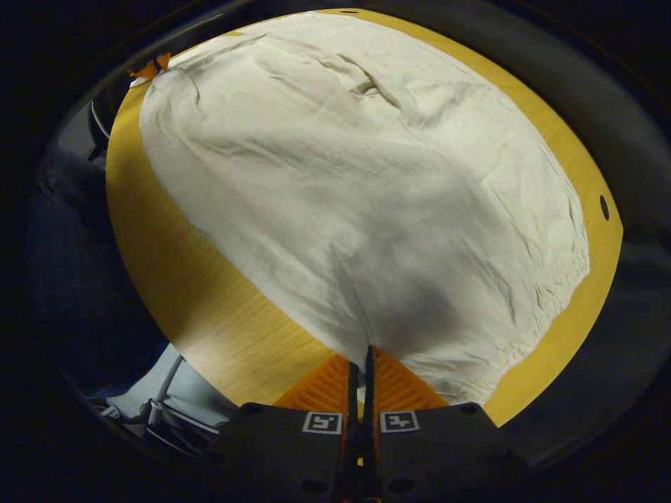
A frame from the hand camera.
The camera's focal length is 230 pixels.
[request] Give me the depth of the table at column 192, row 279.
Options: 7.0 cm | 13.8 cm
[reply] 13.8 cm
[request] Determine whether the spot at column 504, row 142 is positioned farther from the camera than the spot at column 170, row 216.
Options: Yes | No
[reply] Yes
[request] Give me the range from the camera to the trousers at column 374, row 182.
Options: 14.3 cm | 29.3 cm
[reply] 14.3 cm
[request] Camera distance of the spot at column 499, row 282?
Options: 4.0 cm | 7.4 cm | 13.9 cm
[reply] 13.9 cm
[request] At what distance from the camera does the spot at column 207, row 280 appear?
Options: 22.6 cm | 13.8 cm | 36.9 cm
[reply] 13.8 cm
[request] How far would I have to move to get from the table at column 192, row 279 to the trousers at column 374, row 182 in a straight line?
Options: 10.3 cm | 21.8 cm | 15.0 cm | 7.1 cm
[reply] 15.0 cm
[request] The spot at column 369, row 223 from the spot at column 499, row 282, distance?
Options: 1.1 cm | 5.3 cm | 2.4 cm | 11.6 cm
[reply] 11.6 cm
